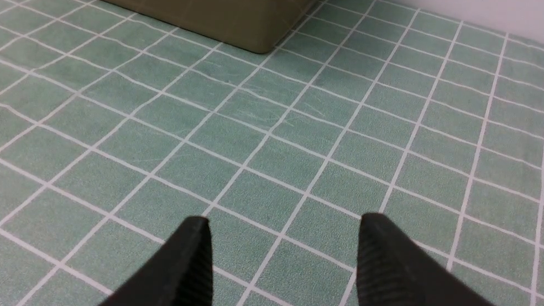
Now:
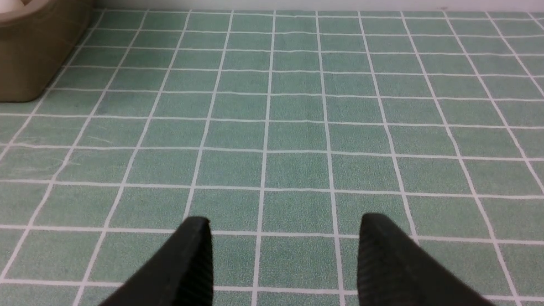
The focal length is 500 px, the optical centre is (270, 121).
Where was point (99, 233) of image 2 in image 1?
[300, 195]
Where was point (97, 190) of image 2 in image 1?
[305, 155]
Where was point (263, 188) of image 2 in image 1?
[463, 214]
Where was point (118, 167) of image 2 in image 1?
[326, 141]
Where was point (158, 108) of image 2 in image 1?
[371, 97]
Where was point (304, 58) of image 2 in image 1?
[530, 93]
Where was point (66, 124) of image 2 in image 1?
[287, 85]
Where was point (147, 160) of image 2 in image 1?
[353, 143]
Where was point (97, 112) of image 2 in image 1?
[315, 82]
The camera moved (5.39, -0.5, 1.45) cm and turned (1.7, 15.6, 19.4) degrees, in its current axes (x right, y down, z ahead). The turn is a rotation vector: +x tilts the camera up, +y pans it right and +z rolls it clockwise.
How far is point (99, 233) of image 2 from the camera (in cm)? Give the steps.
In image 1: (300, 195)
Lens distortion: small
With the camera's turn undone = (300, 195) rotated by (-1.7, -15.6, -19.4) degrees = (191, 220)
Parallax in x = 191 - 99 = 92 px
Pixels from centre = 191 - 270 = -79 px
Depth = (focal length · move right - pixels from centre · move ahead) / parallax = (500 · 5.39 - (-79) · 1.45) / 92 = (2695 - (-114.55)) / 92 = 2809.55 / 92 = 30.5 cm
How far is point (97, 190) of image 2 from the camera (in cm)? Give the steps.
In image 1: (305, 155)
Lens distortion: small
With the camera's turn undone = (305, 155) rotated by (-1.7, -15.6, -19.4) degrees = (182, 180)
Parallax in x = 182 - 97 = 85 px
Pixels from centre = 182 - 270 = -88 px
Depth = (focal length · move right - pixels from centre · move ahead) / parallax = (500 · 5.39 - (-88) · 1.45) / 85 = (2695 - (-127.6)) / 85 = 2822.6 / 85 = 33.2 cm
